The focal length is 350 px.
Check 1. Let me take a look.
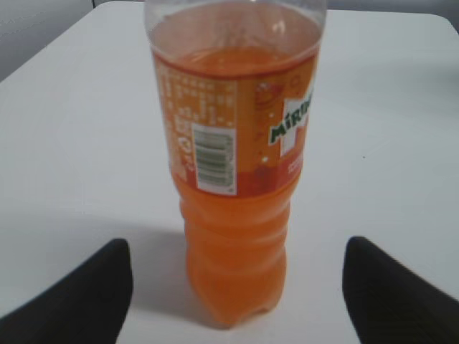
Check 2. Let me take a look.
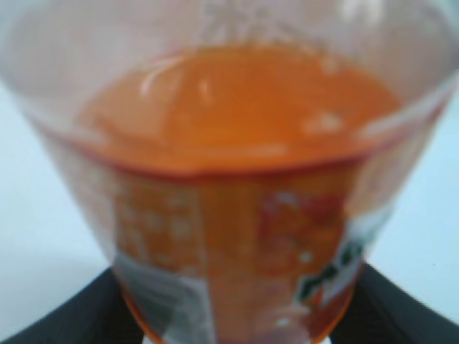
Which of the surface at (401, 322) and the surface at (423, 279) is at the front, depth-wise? surface at (401, 322)
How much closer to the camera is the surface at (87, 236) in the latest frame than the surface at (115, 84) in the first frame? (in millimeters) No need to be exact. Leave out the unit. 205
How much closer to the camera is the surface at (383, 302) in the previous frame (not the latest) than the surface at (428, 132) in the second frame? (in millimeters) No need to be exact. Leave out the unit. 171
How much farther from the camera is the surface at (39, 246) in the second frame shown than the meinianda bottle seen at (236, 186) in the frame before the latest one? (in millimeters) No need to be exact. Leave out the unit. 70
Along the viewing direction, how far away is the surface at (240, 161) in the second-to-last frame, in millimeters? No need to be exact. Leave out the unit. 127
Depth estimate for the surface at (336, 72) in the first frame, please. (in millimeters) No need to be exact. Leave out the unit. 421
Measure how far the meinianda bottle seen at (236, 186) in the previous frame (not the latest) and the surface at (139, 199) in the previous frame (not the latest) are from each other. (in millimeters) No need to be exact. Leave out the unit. 163
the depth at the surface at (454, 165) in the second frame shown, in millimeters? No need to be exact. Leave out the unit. 243
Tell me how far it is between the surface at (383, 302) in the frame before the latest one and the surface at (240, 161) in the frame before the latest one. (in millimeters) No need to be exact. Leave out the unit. 62
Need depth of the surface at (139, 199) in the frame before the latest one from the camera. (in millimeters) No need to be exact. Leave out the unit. 279
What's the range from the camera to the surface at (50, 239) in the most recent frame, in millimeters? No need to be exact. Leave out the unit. 208
